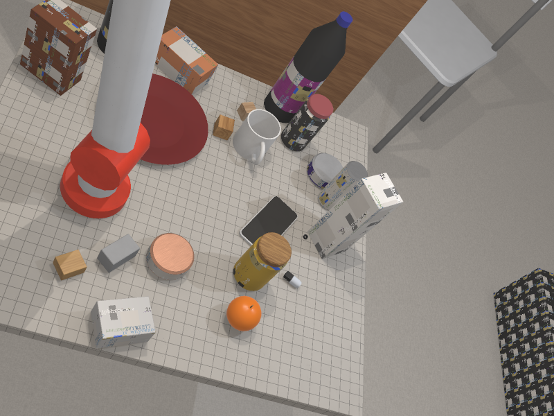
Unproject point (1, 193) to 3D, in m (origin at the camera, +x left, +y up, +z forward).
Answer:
(0.487, 0.025, 1.133)

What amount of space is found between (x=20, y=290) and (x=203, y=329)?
323 millimetres

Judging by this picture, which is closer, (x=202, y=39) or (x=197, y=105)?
(x=197, y=105)

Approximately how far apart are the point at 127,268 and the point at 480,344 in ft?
5.158

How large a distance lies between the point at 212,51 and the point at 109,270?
892 mm

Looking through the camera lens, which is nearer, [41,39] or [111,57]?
[111,57]

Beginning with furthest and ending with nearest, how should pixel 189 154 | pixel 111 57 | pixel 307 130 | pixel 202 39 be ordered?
pixel 202 39 > pixel 307 130 > pixel 189 154 > pixel 111 57

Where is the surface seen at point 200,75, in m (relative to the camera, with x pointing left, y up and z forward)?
(0.166, 0.287, 1.394)

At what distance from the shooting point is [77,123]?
127.8cm

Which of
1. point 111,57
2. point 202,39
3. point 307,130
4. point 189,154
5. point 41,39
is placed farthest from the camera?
point 202,39

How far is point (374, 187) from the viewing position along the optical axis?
4.059 feet

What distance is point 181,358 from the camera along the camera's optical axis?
112.8 cm

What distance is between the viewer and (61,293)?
1.091m

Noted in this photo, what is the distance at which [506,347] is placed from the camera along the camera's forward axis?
2.310 metres

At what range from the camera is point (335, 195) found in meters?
1.412

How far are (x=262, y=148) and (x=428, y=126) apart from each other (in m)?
1.635

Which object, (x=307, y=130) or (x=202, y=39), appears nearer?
(x=307, y=130)

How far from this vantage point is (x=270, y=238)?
1190 mm

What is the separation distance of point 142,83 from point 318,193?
62.0cm

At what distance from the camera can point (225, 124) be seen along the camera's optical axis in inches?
55.24

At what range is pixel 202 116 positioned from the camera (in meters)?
1.411

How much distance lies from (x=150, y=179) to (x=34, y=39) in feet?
1.123

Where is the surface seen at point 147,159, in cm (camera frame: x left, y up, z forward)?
(26.1, 9.7, 128.7)
